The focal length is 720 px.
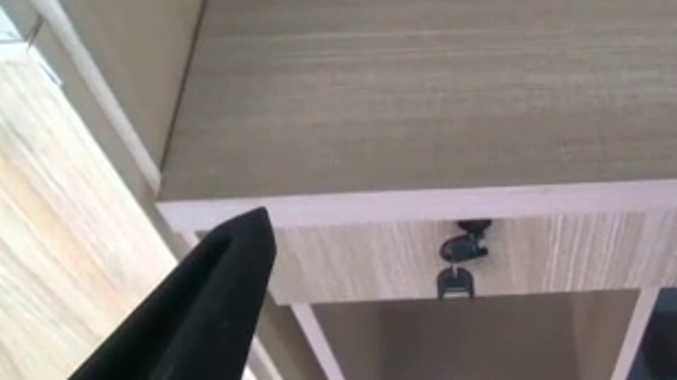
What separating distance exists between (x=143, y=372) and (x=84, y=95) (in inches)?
11.97

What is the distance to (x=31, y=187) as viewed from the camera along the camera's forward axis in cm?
42.7

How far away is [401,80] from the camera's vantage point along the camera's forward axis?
456 millimetres

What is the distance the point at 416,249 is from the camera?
0.463 meters

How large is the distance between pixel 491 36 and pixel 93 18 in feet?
0.750

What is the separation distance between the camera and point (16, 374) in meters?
0.630

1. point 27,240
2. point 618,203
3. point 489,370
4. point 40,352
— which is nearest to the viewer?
point 618,203

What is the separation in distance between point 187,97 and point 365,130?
4.46 inches

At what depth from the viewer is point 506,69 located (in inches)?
17.67

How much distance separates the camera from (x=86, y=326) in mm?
554

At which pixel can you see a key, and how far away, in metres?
(460,253), 0.433 metres

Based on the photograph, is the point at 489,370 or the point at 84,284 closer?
the point at 84,284

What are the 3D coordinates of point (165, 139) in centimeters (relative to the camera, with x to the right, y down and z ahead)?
(-9.6, -2.7, 45.0)

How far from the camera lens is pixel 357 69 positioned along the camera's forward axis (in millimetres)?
467

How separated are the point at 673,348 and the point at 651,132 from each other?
2.444ft

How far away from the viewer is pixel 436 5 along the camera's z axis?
49.5cm

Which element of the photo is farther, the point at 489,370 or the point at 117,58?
the point at 489,370

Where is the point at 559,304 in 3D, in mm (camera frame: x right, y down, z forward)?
(313, 164, 998)
